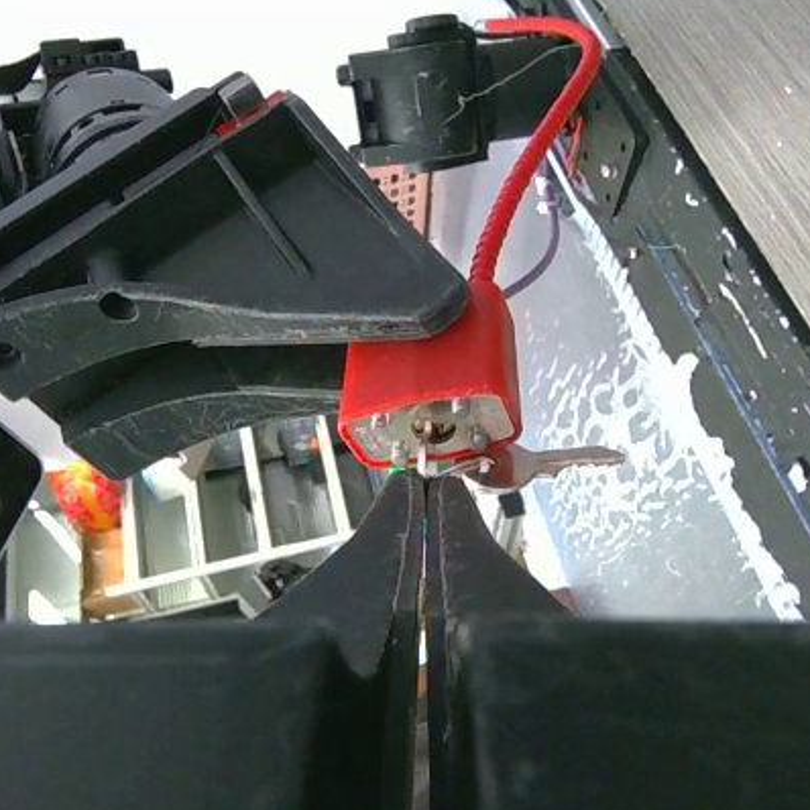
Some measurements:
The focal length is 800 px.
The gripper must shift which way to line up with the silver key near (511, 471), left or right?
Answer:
right
